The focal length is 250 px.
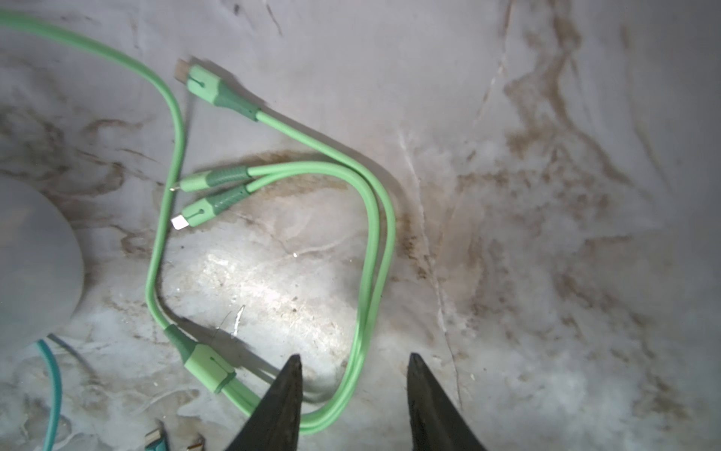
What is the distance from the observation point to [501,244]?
0.356 feet

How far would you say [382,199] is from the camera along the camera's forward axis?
0.360 ft

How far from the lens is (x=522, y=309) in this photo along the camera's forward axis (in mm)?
112

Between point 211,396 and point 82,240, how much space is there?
0.335ft

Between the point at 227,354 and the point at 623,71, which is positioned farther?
the point at 227,354

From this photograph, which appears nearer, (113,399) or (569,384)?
(569,384)

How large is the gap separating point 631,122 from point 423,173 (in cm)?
7.8

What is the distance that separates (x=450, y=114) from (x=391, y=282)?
0.234 feet

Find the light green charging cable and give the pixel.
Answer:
(373, 219)

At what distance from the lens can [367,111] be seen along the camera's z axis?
105 millimetres

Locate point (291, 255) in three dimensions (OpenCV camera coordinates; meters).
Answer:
(-0.030, 0.014, 0.119)

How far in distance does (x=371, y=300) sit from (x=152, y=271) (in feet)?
0.360

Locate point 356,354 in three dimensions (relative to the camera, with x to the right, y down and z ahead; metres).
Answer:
(0.000, 0.059, 0.121)

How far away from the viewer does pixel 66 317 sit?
0.438ft

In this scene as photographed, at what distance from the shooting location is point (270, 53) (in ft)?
0.345

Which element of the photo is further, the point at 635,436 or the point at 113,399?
the point at 113,399

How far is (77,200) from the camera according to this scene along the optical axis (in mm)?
127

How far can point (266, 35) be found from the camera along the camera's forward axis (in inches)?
4.10
